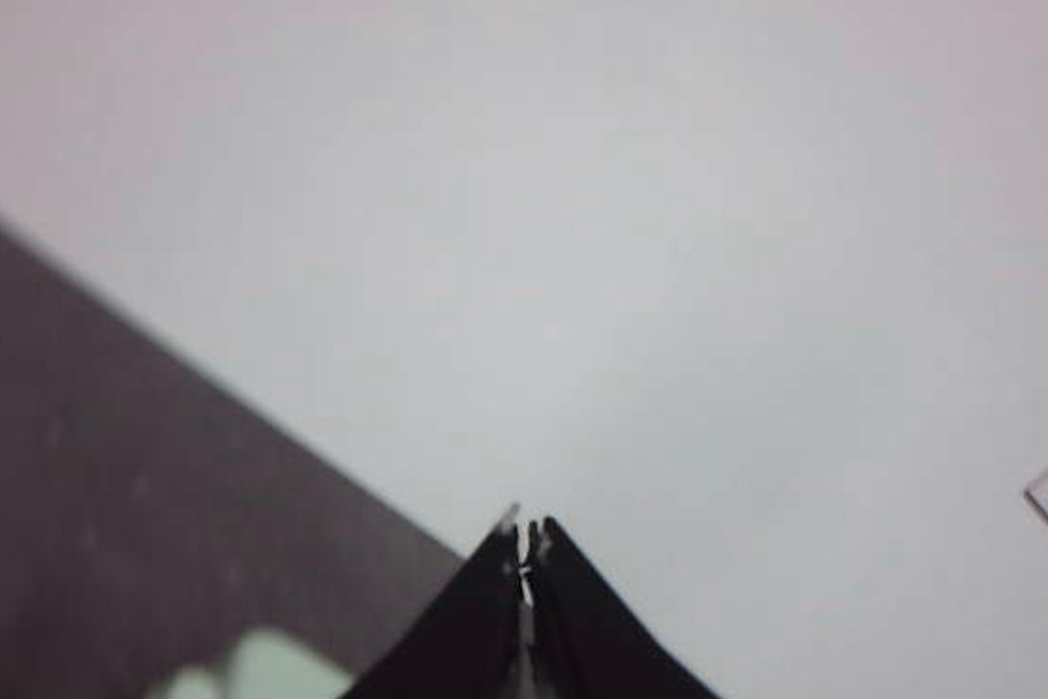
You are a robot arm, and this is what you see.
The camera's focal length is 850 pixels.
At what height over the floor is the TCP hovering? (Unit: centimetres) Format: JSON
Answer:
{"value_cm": 30.1}
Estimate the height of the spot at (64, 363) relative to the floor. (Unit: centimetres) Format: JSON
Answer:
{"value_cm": 0.0}
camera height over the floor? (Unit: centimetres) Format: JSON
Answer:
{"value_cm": 34.1}
